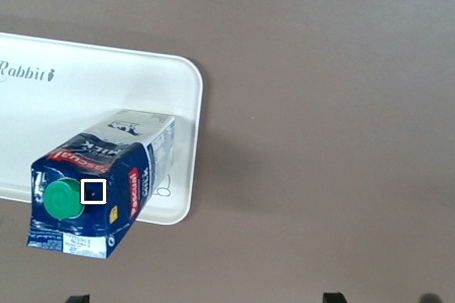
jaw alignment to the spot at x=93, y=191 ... left 0.097 metres / up 0.016 metres
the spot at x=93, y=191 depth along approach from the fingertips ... 0.149 metres
